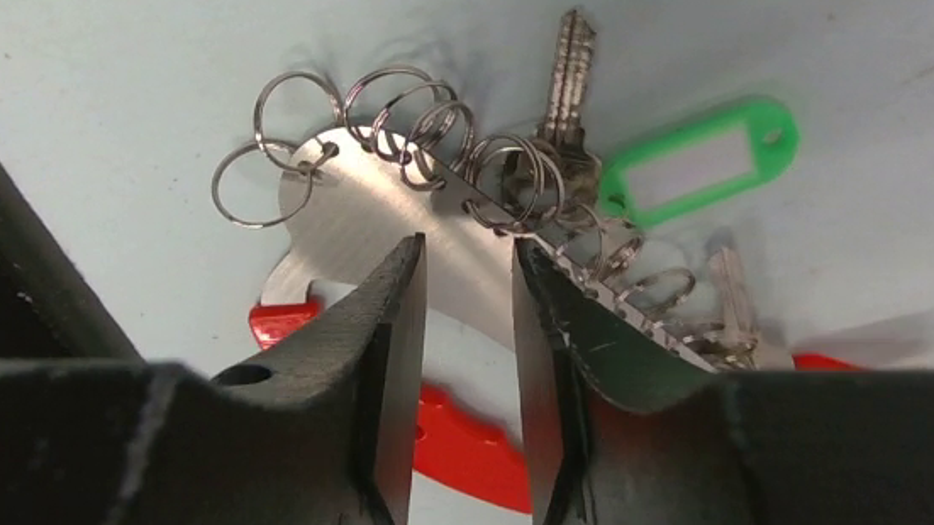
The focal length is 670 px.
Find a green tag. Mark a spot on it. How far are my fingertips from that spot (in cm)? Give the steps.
Where the fingertips would meet: pixel (468, 247), depth: about 14.9 cm
Green tag: pixel (721, 154), depth: about 16.1 cm
Forward = object depth - fingertip depth = 16.1 - 14.9 = 1.2 cm
Right of the fingertips: about 6.1 cm
Down from the fingertips: about -2.1 cm
Total distance = sqrt(forward^2 + right^2 + down^2) = sqrt(1.2^2 + 6.1^2 + (-2.1)^2) = 6.6 cm
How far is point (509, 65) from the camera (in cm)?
15.3
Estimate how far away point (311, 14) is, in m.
0.149
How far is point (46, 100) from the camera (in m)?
0.160
